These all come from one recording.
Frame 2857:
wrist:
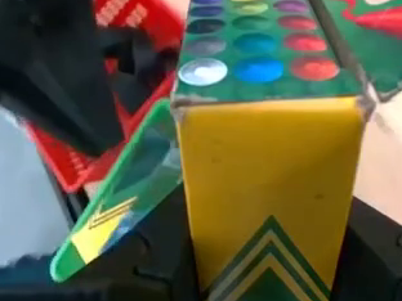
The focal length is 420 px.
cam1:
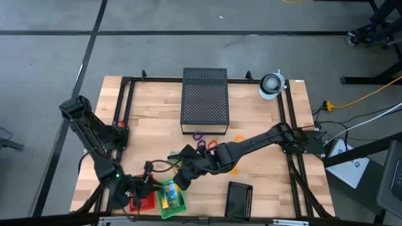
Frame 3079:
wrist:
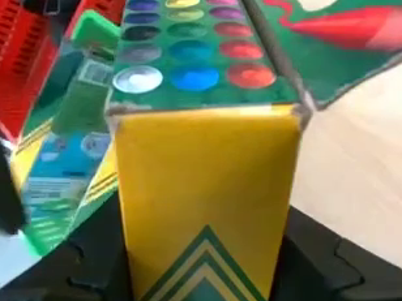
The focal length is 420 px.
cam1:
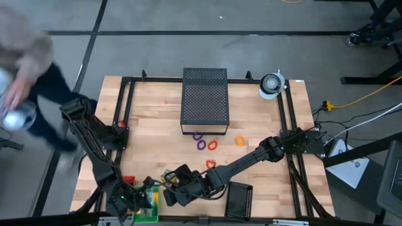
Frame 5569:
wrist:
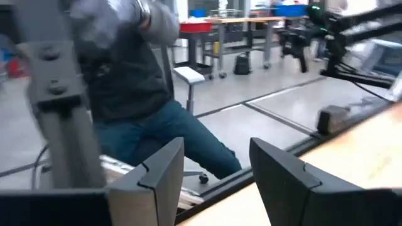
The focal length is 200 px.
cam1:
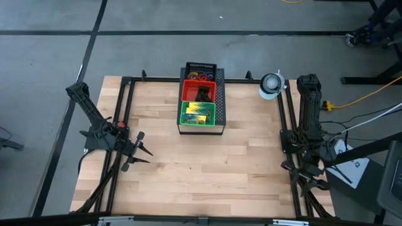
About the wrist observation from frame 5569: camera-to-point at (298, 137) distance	1931 mm.
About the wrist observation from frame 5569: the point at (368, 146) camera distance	392 mm.
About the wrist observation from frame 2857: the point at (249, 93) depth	61 mm.
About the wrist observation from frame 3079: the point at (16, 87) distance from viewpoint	375 mm.
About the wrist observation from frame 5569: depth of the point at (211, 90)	3275 mm.
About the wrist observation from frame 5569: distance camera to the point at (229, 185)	309 mm.
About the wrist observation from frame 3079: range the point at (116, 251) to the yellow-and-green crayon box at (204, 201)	18 mm.
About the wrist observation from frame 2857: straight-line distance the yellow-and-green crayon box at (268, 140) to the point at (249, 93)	8 mm.
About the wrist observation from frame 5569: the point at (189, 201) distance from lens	270 mm.
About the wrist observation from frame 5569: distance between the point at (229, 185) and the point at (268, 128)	1910 mm.
